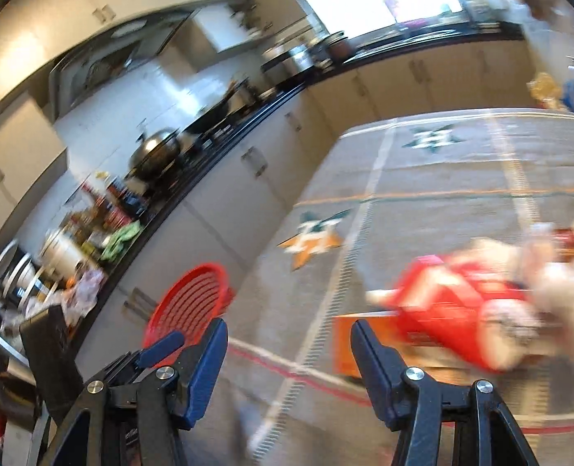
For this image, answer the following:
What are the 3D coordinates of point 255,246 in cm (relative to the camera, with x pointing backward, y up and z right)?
(-114.0, -6.0, -14.1)

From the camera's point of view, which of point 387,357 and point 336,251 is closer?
point 387,357

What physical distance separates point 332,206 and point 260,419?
0.288 meters

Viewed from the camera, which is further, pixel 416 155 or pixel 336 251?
pixel 416 155

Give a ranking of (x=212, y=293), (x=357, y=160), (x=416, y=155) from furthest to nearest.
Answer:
(x=212, y=293), (x=357, y=160), (x=416, y=155)

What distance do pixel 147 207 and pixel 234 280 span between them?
0.517m

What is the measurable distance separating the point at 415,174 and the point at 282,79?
1.507 metres

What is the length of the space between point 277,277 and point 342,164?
25.2cm

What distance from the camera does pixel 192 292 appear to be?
1.525ft

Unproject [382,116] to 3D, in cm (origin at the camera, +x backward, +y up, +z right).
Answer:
(-137.5, 73.7, 58.4)

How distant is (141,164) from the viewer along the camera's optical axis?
965 mm

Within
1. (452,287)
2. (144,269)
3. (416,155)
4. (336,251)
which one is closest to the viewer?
(452,287)

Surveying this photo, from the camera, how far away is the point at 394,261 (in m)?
0.239

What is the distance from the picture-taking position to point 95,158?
1013 mm

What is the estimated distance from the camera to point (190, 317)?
46.8 cm

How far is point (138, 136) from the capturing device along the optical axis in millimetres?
1196

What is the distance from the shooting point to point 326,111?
1.536m

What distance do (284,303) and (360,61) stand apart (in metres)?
1.477

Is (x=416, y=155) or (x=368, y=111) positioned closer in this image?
(x=416, y=155)

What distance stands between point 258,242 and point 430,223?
94.6 cm

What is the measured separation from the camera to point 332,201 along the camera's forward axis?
0.372m

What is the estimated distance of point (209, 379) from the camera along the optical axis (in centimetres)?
7.7

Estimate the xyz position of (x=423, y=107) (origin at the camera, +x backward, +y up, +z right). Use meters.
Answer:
(-1.178, 0.751, 0.779)
